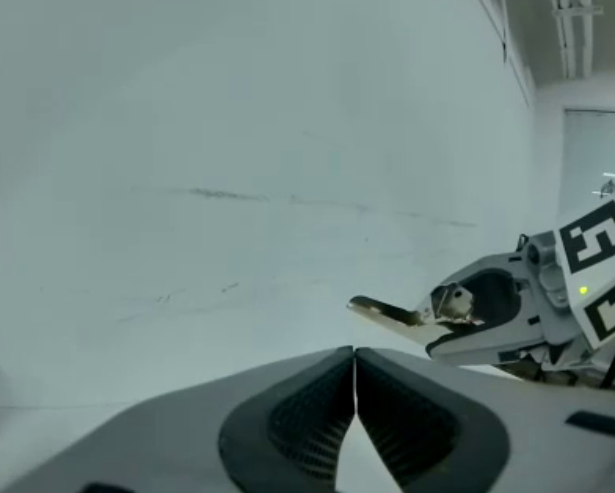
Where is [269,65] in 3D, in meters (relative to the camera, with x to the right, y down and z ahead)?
(-0.069, -0.274, 0.308)

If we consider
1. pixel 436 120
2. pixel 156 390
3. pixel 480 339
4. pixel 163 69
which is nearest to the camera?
pixel 480 339

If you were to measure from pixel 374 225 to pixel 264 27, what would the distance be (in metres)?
0.43

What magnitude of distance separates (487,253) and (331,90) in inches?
46.51

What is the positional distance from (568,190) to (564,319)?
257.8cm

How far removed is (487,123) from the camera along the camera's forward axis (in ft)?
2.53

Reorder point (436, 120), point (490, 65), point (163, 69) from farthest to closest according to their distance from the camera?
1. point (490, 65)
2. point (436, 120)
3. point (163, 69)

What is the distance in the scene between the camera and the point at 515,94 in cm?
99.4

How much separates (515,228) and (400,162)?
1666 millimetres

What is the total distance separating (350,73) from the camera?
15.02 inches

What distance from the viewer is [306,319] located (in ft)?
1.49

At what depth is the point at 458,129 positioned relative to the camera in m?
0.64

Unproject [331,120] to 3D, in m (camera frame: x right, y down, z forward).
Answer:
(0.038, -0.225, 0.387)

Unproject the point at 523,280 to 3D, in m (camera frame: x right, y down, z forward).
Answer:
(0.191, 0.035, 0.160)

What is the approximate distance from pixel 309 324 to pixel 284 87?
42.6 centimetres

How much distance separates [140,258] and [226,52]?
0.987ft

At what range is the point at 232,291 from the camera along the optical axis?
1.199 ft

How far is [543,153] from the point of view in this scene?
4.880 feet

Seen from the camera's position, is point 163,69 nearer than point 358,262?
Yes

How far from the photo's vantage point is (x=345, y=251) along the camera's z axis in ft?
1.55

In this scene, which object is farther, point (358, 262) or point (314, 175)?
point (358, 262)

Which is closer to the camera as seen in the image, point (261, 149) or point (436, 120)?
point (261, 149)

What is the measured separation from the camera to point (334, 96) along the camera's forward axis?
0.38m
